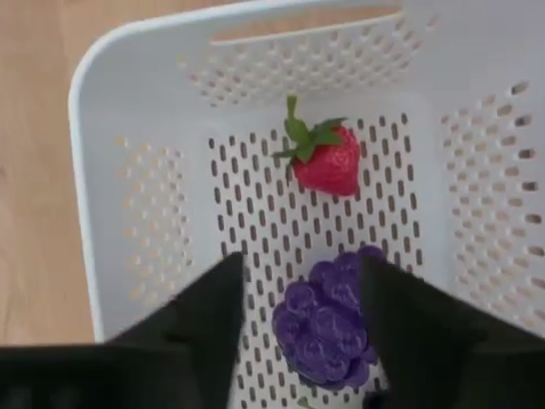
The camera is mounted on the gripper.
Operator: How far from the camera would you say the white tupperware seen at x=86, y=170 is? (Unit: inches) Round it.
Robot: 4 inches, roughly.
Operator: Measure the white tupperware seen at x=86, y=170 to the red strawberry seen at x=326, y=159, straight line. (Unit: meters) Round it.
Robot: It comes to 0.09 meters.
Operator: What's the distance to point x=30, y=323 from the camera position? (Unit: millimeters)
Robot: It's 199 millimeters away.
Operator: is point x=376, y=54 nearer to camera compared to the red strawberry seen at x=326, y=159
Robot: Yep.
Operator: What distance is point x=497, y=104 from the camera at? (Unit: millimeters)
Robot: Maybe 134 millimeters.
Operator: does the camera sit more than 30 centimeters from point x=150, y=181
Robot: Nope.
